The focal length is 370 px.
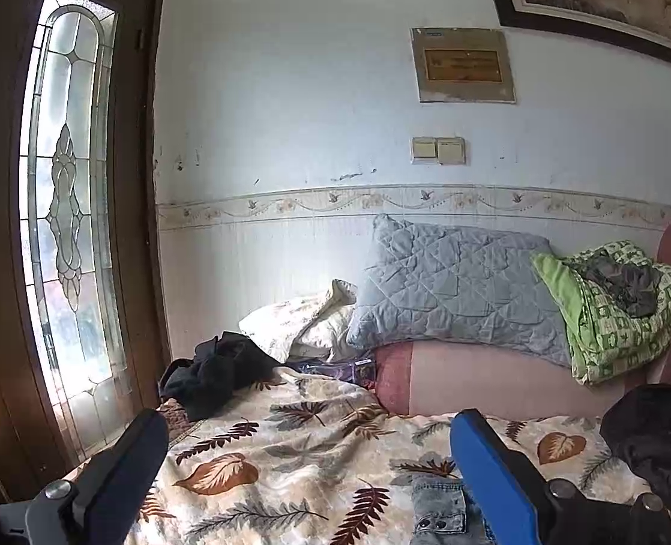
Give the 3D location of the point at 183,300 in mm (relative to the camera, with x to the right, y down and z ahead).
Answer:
(-625, 107, 1426)

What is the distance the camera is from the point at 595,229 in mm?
1001

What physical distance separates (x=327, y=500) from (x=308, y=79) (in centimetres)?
126.2

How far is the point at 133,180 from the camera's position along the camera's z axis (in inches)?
47.30

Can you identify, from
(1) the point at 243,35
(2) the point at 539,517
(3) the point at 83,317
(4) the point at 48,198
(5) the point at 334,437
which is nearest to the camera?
(2) the point at 539,517

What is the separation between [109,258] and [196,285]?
388 mm

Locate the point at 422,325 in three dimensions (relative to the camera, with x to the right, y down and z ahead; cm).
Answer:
(22.2, 12.9, 90.8)

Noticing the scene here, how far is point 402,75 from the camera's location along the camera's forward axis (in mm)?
1114

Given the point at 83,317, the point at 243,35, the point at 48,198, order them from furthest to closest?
1. the point at 243,35
2. the point at 83,317
3. the point at 48,198

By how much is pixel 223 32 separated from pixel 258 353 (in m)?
1.251

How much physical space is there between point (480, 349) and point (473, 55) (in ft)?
3.136

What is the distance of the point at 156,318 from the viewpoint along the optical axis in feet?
4.366

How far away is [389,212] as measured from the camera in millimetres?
1187

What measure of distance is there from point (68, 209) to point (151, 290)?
0.490 m

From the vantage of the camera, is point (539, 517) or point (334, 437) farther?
point (334, 437)

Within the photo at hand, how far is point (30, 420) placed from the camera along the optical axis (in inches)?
28.19

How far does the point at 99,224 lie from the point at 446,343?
114.7 centimetres

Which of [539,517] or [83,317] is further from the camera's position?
[83,317]

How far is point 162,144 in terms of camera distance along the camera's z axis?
53.13 inches

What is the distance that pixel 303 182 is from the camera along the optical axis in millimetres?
1253

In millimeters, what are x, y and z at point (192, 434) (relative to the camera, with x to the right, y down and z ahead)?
(-324, 367, 738)

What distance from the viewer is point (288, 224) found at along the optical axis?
1281 millimetres
